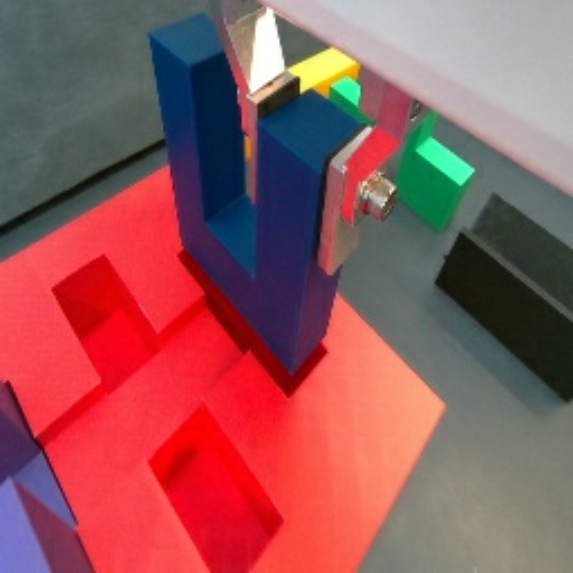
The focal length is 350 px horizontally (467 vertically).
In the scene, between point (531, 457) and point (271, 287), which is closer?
point (271, 287)

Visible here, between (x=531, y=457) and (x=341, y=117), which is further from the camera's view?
(x=531, y=457)

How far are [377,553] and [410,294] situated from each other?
16.3 centimetres

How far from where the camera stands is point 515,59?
59mm

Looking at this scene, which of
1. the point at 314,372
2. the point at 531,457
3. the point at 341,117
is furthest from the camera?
the point at 531,457

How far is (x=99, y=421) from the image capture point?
0.183 metres

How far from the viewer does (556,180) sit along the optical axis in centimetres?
6.3

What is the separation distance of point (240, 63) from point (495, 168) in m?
0.405

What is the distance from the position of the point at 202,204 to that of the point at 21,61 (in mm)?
240

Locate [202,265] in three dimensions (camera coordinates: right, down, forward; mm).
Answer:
(-47, -11, 214)

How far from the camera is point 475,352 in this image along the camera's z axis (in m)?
0.283

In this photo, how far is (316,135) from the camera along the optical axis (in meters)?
0.122

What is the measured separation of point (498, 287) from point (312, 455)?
0.634 ft

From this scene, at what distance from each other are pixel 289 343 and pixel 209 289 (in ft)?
0.285

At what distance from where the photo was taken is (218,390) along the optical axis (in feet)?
0.616

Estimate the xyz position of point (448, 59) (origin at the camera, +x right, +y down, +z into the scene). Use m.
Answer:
(0.032, -0.033, 0.066)

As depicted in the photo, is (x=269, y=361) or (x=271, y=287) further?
(x=269, y=361)

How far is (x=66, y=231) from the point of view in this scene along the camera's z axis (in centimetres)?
23.0

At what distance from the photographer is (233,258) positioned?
179mm

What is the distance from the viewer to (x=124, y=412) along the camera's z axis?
187 millimetres

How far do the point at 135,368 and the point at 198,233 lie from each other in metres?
0.091

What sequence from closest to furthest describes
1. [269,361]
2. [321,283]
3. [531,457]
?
[321,283] → [269,361] → [531,457]

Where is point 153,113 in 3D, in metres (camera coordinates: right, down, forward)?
(-0.131, -0.136, 0.360)
